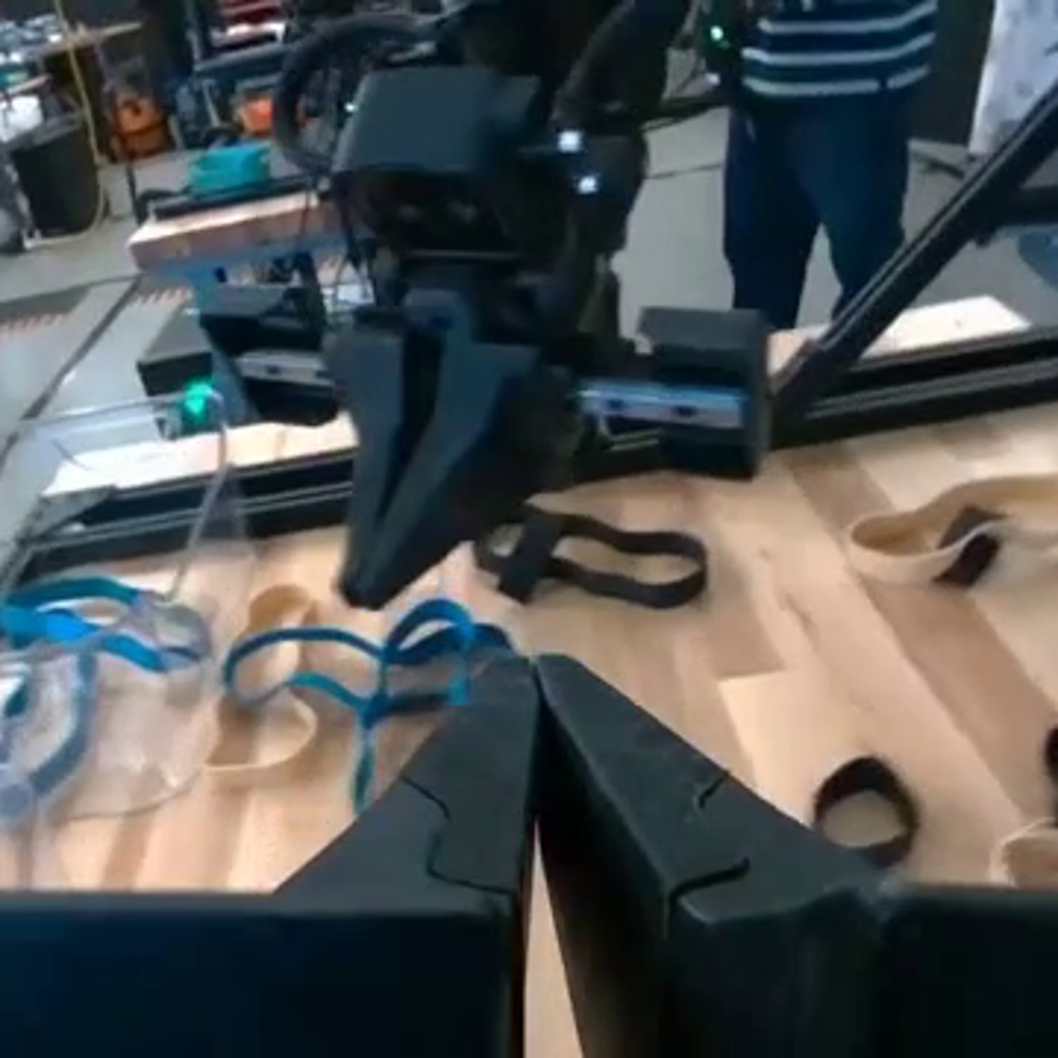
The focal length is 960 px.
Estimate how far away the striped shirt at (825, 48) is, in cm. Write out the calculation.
True size ≈ 25.5 cm
Edges: (745, 48), (930, 48)
Size in the image = 930 - 745 = 185 px
Distance from the camera = focal length * true size / size in the image = 960 * 25.5 / 185 = 132.3 cm
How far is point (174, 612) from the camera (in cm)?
54.9
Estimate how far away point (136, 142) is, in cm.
557.3
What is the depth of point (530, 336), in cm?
28.1
